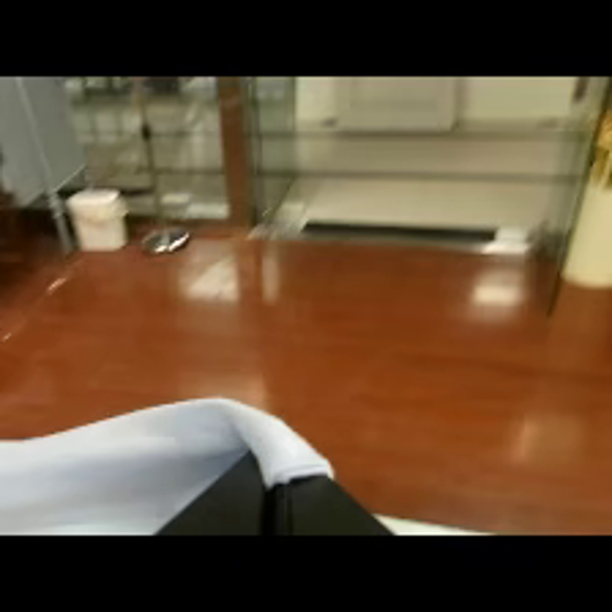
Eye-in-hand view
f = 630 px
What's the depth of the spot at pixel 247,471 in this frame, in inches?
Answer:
6.7 inches
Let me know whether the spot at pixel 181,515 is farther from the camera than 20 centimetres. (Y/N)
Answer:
N
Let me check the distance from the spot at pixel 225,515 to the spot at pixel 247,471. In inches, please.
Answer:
1.2 inches
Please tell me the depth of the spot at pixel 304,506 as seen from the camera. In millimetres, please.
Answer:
148 millimetres
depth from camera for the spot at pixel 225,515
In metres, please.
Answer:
0.140 metres
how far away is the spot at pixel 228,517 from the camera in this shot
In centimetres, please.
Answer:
13.8 centimetres
